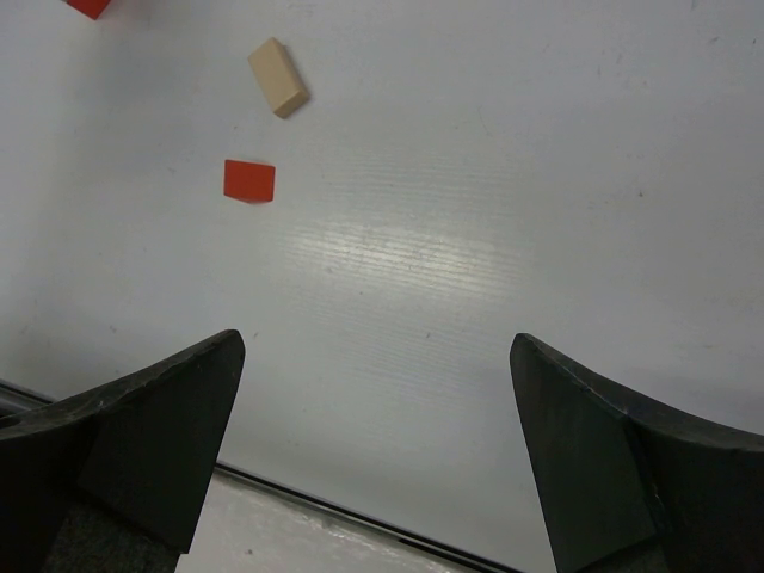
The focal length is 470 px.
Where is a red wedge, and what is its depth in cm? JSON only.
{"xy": [250, 180], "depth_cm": 37.1}
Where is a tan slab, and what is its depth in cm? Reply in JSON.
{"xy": [278, 76], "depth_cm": 36.7}
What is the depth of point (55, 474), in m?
0.07
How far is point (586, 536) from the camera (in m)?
0.09
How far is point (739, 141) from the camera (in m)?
0.27
